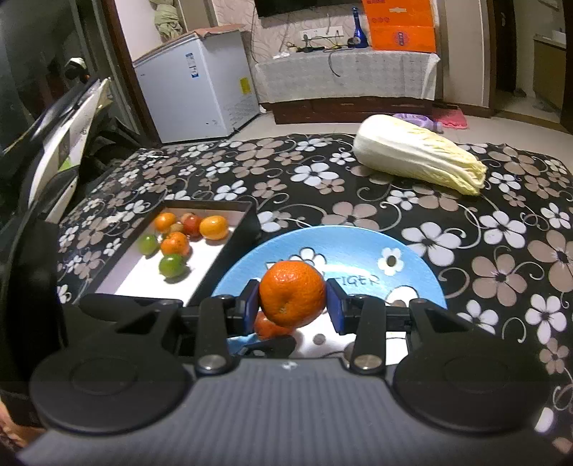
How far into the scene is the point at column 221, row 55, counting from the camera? 165cm.
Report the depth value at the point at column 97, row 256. 38cm.
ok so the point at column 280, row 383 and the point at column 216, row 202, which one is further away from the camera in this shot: The point at column 216, row 202.
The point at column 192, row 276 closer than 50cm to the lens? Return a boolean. True
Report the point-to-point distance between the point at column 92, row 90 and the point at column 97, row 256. 110cm.
